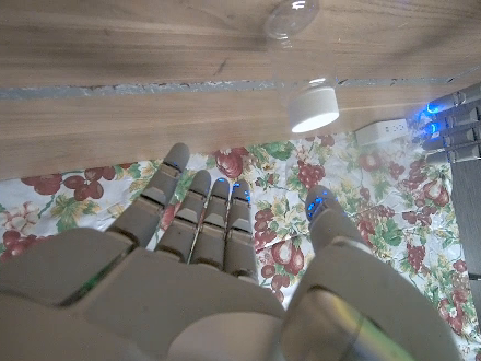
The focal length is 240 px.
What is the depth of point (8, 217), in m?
0.38
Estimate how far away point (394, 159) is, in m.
0.77
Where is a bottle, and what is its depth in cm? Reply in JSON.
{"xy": [309, 107], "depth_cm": 17.2}
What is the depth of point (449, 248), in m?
0.79
